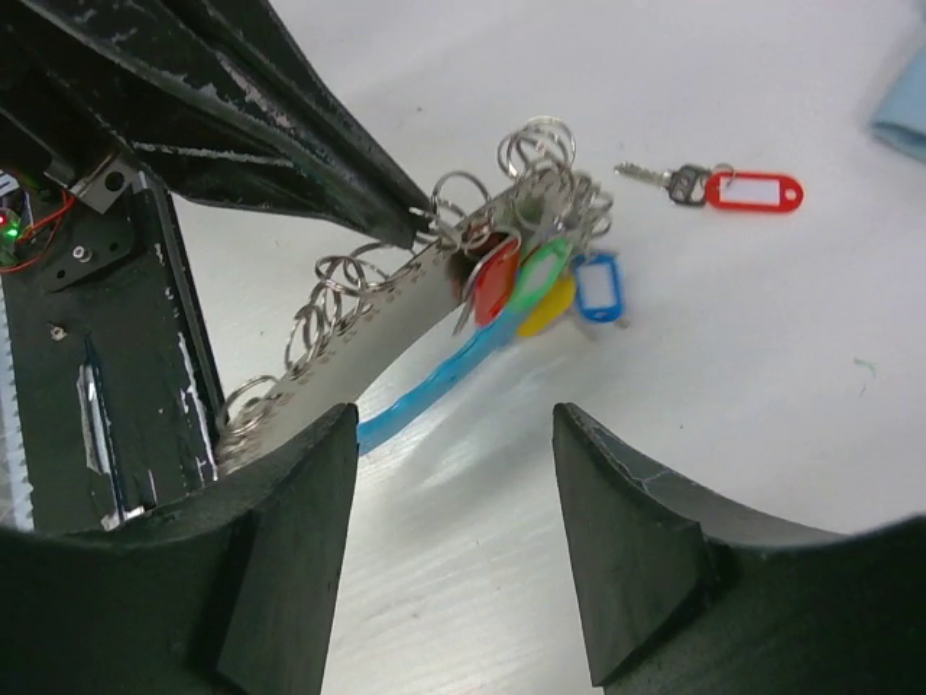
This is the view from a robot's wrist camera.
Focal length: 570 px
### With pixel x growing to the right, is the gripper's x-coordinate larger or smaller than the red-tagged key at (750, 191)'s in the camera image?
Smaller.

### To slide the red-tagged key at (750, 191) toward the red tag at (494, 288), which way do I push it, left or right, from the camera's view?
Left.

### If two balls were rolled at equal speed straight from the camera, one to the red-tagged key at (750, 191) and one to the red tag at (494, 288), which object would be hit later, the red-tagged key at (750, 191) or the red tag at (494, 288)?
The red-tagged key.

